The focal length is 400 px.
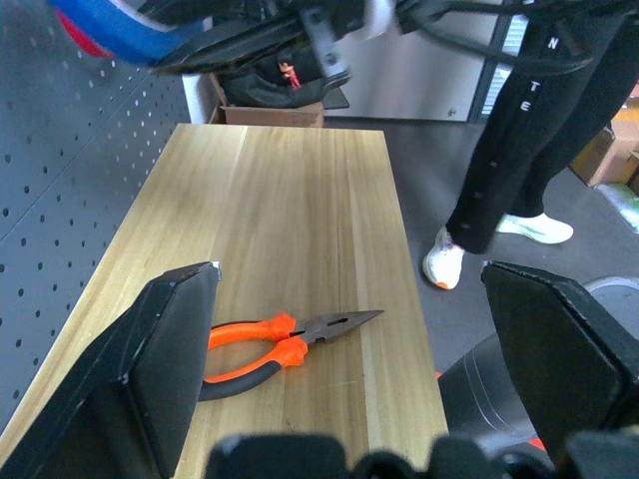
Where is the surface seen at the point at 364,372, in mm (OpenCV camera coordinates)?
(33, 95, 285)

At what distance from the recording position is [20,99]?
25.3cm

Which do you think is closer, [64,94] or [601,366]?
[601,366]

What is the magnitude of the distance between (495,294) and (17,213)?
0.29m

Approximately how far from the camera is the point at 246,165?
47.7cm

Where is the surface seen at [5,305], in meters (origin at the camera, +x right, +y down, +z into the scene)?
(-0.205, 0.042, 0.252)

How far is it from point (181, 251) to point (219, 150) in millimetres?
188

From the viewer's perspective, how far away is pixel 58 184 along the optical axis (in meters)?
0.30

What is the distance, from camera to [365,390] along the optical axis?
0.28 m

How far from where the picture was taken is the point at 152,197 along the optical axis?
0.42 metres

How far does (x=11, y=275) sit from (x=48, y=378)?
0.08 meters

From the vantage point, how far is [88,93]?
0.33 metres

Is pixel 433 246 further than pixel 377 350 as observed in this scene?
Yes

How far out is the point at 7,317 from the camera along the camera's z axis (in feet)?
0.83

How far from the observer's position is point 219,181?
1.475 feet

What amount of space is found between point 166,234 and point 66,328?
0.387 feet

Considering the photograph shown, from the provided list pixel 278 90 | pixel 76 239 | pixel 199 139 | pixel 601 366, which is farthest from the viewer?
pixel 278 90

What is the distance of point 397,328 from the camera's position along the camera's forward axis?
0.32m

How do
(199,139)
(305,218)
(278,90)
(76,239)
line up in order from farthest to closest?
(278,90), (199,139), (305,218), (76,239)

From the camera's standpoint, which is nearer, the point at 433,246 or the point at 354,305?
the point at 354,305

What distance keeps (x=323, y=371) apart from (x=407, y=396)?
6.1 cm

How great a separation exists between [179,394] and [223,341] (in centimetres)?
22.5

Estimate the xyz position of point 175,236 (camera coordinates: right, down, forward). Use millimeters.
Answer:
(-140, -6, 379)
